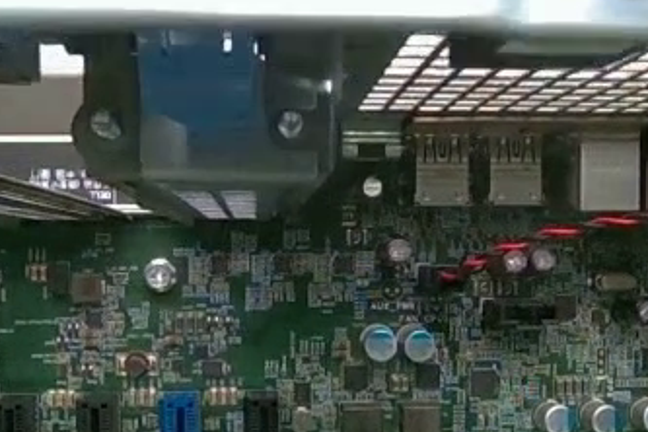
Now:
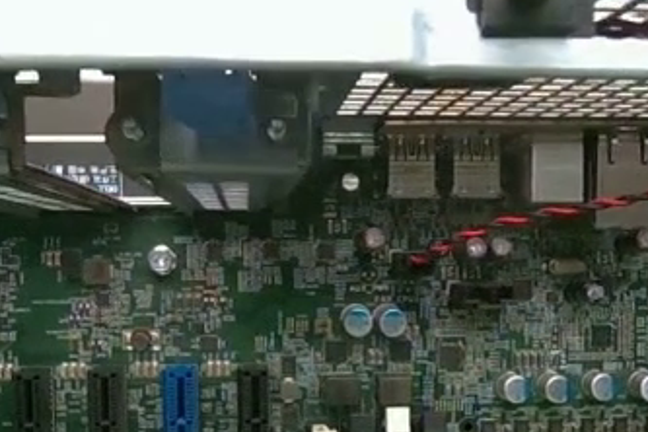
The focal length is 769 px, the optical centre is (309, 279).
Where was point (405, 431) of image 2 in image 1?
out of view
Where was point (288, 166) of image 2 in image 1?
[302, 171]
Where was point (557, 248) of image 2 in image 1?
[604, 261]
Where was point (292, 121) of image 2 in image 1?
[311, 114]
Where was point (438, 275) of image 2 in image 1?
[470, 291]
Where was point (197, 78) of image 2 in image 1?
[186, 57]
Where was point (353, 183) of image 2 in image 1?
[375, 189]
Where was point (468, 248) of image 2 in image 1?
[505, 262]
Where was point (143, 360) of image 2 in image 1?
[138, 388]
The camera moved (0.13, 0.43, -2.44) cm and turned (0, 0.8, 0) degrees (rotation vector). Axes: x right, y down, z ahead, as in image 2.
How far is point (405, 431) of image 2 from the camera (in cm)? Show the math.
In image 1: out of view, so can't triangulate
Depth by eye ≈ 20.6 cm
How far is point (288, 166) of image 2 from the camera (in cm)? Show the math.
In image 1: (302, 171)
Lens distortion: small
With the camera's turn undone = (302, 171) rotated by (0, -0.8, 0) degrees = (291, 171)
Disparity in y = 171 − 166 = 5 px, too small to triangulate
Depth by eye ≈ 11.2 cm
